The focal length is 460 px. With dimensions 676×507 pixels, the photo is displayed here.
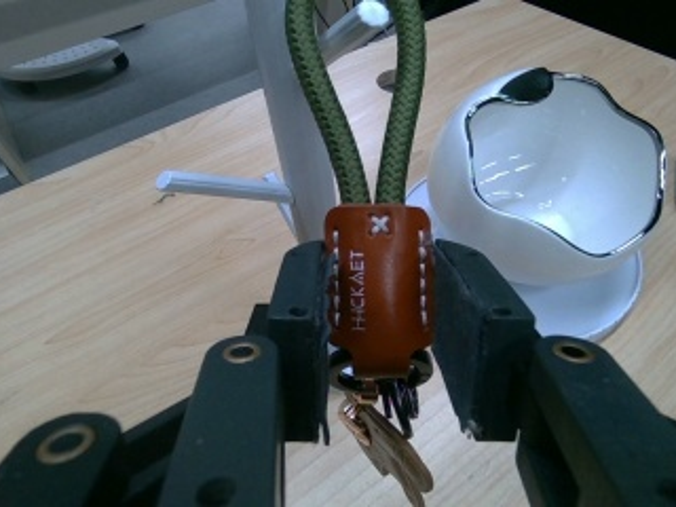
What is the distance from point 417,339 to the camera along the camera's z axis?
9.3 centimetres

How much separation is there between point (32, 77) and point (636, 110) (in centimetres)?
184.1

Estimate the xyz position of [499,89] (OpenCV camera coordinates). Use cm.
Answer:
(9.0, -9.1, 25.6)

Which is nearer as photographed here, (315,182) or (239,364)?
(239,364)

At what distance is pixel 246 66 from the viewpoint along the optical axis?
1728 millimetres

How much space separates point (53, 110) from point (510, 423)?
1.920m

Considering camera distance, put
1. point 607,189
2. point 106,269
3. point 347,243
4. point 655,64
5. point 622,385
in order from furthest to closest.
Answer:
1. point 655,64
2. point 106,269
3. point 607,189
4. point 347,243
5. point 622,385

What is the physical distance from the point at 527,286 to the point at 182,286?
0.235 m

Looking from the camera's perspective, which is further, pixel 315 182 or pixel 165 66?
pixel 165 66

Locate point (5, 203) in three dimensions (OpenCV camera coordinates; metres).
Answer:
(-0.289, -0.043, 0.393)

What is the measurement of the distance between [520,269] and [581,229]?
8.1 centimetres

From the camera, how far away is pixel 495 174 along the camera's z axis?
0.319 metres

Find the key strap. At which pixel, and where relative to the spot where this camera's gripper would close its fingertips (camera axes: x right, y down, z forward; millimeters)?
(377, 279), offset (-1, -2, -21)

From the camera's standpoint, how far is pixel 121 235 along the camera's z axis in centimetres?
36.1

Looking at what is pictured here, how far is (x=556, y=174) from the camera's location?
321 mm

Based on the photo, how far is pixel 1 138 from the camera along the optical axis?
1284 millimetres

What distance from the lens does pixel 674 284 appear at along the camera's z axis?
30.8 cm

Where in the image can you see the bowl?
[562,176]

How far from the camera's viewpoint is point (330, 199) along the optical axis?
18.8 cm
